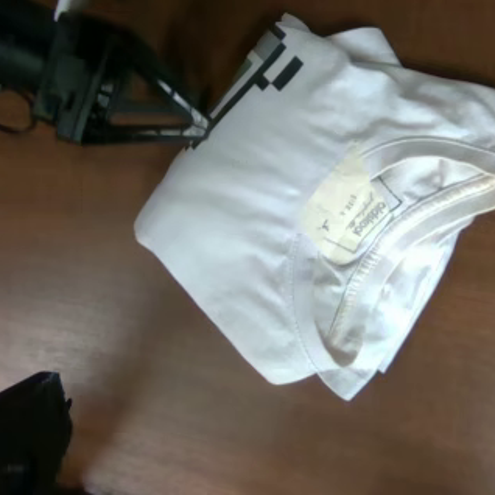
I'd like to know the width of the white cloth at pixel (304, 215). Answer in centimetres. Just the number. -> 19.5
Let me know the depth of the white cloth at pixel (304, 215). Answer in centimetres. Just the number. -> 35.2
